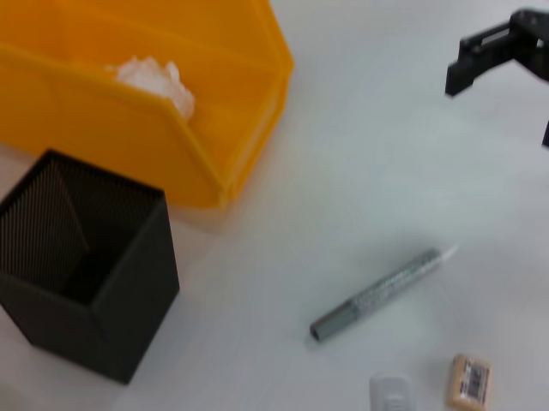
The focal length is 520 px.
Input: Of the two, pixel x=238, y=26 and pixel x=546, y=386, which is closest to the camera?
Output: Pixel x=546, y=386 sits closer.
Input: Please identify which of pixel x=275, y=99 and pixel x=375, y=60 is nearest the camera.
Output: Pixel x=275, y=99, by the look of it.
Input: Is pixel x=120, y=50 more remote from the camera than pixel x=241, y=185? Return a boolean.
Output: True
